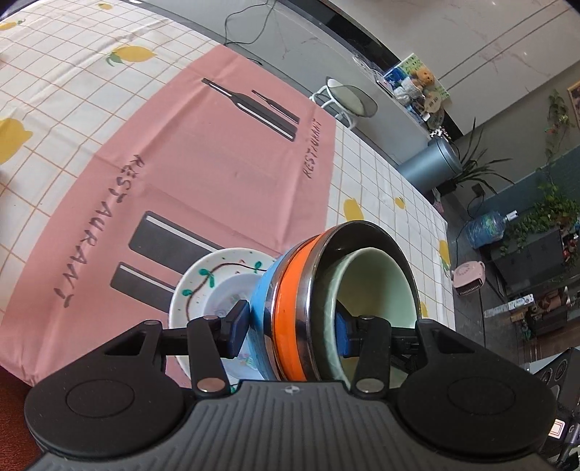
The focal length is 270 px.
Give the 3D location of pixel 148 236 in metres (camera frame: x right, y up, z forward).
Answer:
(-0.128, 0.005, 0.219)

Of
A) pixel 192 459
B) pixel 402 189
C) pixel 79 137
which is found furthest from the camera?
pixel 402 189

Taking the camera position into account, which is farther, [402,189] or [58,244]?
[402,189]

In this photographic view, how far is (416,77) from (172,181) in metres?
1.63

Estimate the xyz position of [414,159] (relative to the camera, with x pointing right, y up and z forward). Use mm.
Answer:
(756, 503, 1482)

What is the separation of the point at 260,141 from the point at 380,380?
0.35 metres

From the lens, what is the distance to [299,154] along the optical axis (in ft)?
1.29

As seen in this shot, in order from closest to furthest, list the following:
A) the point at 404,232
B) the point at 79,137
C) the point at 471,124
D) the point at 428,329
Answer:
1. the point at 428,329
2. the point at 79,137
3. the point at 404,232
4. the point at 471,124

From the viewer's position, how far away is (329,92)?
1132 mm

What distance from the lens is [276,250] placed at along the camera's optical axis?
29.8cm

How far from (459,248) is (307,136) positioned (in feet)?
6.45

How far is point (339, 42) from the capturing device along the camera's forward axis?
4.119 ft

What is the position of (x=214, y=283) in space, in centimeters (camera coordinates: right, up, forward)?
(-6.6, -3.6, 22.6)

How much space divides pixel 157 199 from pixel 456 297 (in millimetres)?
1781

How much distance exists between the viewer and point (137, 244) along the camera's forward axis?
211mm

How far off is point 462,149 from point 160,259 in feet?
6.98

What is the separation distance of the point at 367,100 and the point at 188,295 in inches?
48.50

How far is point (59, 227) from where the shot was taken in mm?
169

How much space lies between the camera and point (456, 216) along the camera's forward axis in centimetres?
207.5

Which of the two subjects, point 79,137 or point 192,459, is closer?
point 192,459

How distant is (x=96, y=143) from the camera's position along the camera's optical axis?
21.2 centimetres

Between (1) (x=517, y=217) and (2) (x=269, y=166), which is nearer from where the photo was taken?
(2) (x=269, y=166)

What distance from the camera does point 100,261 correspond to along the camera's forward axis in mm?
185
